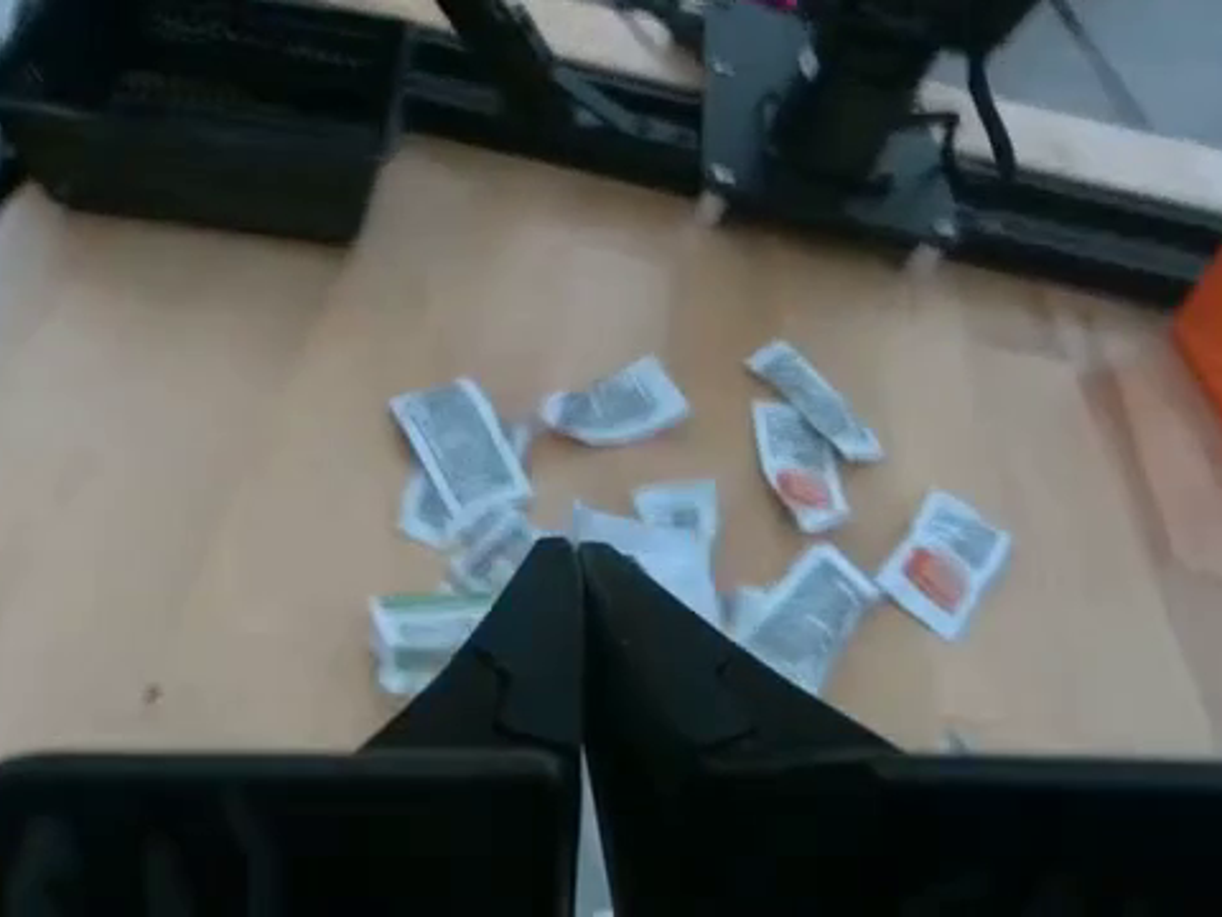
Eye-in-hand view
Hey, which is nearer the camera, the white packet seen at [782, 368] or the orange-printed packet seen at [940, 571]?
The orange-printed packet

How wide is the orange-printed packet seen at [940, 571] from the gripper's point of view?
Approximately 1.3 inches

